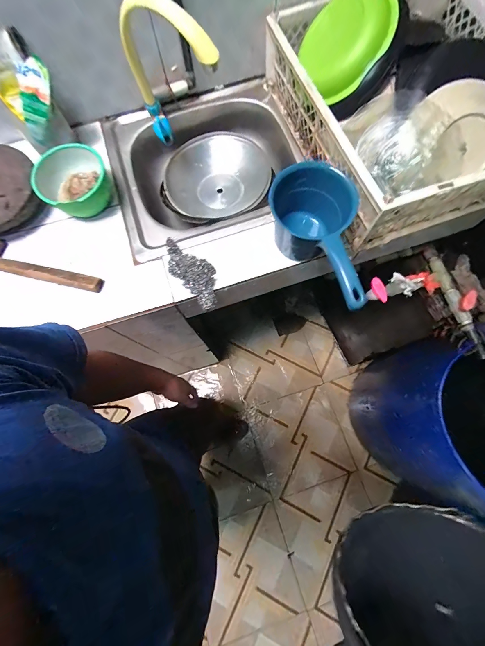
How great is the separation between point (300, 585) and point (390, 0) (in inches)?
69.06

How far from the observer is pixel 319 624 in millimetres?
1122

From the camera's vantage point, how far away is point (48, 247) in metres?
0.588

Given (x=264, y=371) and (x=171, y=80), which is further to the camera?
(x=264, y=371)

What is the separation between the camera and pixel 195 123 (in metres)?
0.702

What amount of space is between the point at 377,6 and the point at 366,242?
0.367 meters

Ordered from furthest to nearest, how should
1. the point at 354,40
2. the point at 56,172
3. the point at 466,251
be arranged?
the point at 466,251
the point at 56,172
the point at 354,40

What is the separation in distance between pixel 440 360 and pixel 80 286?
822 millimetres

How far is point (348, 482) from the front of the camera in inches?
49.78

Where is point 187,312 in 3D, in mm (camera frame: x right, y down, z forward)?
(-119, -22, 617)

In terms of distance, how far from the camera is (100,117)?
0.650 metres

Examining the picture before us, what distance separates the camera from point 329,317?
1.488 metres

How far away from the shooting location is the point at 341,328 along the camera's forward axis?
1.453 metres

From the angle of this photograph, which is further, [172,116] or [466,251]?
[466,251]

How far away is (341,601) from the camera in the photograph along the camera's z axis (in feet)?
1.185

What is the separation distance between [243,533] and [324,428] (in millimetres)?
567

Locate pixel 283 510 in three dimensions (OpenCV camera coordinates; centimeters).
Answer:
(18.0, 82.3, 124.3)

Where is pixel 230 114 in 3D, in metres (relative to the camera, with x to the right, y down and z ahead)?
(-0.031, -0.518, 0.705)

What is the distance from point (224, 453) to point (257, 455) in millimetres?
152

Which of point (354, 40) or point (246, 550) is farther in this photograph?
point (246, 550)

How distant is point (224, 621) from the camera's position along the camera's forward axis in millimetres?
1113

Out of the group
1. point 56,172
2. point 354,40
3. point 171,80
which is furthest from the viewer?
point 171,80

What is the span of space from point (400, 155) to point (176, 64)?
0.496 metres
